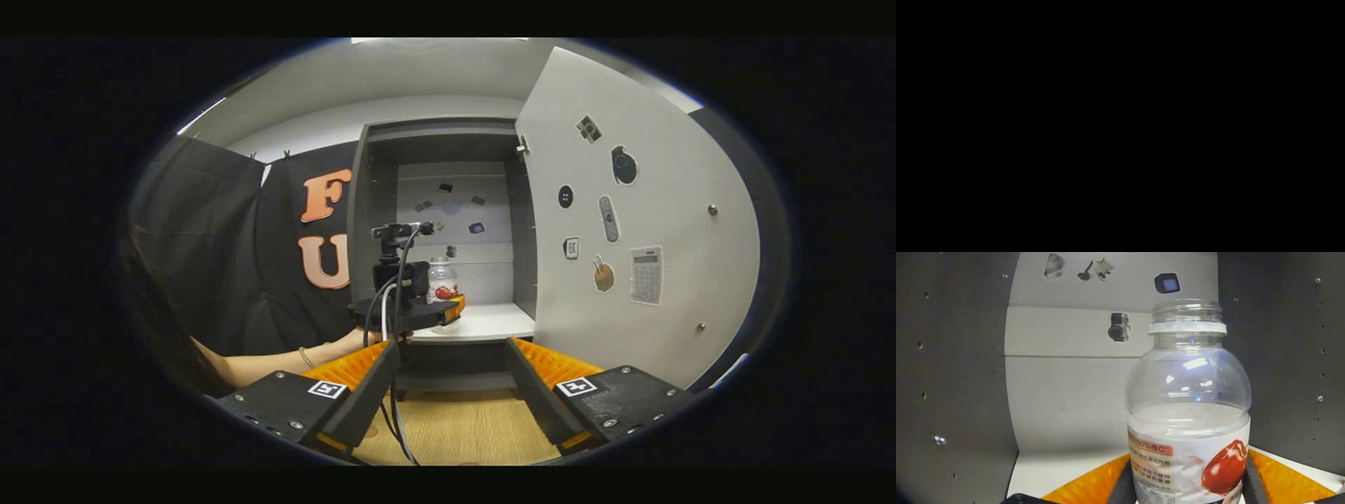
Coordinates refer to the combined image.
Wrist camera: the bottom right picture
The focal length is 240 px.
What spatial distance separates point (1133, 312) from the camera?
33.1cm

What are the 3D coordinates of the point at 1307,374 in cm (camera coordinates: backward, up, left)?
(-20.4, -0.3, -21.4)

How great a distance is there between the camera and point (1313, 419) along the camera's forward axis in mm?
196

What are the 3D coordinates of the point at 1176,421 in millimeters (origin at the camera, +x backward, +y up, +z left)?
(-98, -22, -23)

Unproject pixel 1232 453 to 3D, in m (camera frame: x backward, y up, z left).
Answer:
(-0.093, -0.042, -0.049)

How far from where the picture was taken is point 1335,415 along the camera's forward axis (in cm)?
16.5

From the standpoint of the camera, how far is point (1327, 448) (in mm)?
173

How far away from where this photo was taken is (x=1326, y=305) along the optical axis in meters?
0.164

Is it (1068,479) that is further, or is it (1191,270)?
(1191,270)

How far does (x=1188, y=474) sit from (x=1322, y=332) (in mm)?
233

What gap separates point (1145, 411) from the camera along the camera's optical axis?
10.7cm

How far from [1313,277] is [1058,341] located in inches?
13.69

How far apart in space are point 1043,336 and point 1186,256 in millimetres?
291

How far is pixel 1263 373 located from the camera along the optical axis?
10.85 inches

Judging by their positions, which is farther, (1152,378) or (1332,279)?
(1332,279)

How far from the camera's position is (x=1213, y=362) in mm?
99

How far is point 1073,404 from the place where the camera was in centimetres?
33.5

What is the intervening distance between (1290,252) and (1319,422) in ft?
0.844

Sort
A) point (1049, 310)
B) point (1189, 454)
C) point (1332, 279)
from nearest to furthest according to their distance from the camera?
point (1189, 454) → point (1332, 279) → point (1049, 310)

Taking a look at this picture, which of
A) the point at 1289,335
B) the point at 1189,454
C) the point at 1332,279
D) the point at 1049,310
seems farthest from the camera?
the point at 1049,310

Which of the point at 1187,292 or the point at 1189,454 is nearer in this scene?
the point at 1189,454

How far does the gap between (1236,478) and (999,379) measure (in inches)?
11.62

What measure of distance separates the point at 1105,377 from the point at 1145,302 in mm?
143
